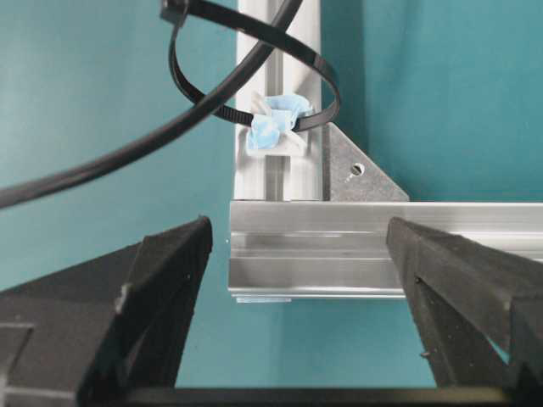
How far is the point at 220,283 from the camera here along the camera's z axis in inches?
8.06

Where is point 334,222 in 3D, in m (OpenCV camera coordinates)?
(0.022, 0.004, 0.180)

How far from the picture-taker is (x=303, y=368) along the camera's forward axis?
0.196 m

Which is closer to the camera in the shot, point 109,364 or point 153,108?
point 109,364

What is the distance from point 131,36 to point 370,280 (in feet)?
0.463

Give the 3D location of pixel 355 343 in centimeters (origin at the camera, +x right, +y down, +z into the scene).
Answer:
(3.1, 4.8, 19.8)

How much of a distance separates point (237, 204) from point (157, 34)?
94mm

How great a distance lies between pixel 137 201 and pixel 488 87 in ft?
0.483

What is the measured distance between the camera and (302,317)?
0.659ft

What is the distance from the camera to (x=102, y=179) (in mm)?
214

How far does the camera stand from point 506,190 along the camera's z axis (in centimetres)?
21.2

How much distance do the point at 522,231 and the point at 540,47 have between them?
9.4 centimetres

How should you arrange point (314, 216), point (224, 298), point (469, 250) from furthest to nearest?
point (224, 298), point (314, 216), point (469, 250)

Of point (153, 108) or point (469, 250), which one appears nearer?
point (469, 250)

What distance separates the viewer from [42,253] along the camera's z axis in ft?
0.679

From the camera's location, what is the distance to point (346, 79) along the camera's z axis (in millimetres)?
224

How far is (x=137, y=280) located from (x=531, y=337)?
0.225 feet

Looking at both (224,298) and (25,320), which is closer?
(25,320)

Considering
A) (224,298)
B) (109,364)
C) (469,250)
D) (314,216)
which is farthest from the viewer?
(224,298)

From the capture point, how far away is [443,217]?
0.180 metres

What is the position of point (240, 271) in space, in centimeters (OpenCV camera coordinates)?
(-0.9, 1.9, 17.5)

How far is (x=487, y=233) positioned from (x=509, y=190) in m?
0.043

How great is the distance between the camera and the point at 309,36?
0.640ft
